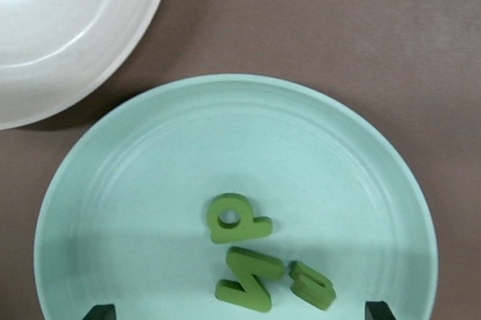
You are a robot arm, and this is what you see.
If the robot kept only the right half of the image, would the part of the green plate located at (x=123, y=241) still be visible?
Answer:
no
If you stood beside the camera facing the same way as the lens, which side is the green plate located at (x=123, y=241) on, right or left?
Answer:
left
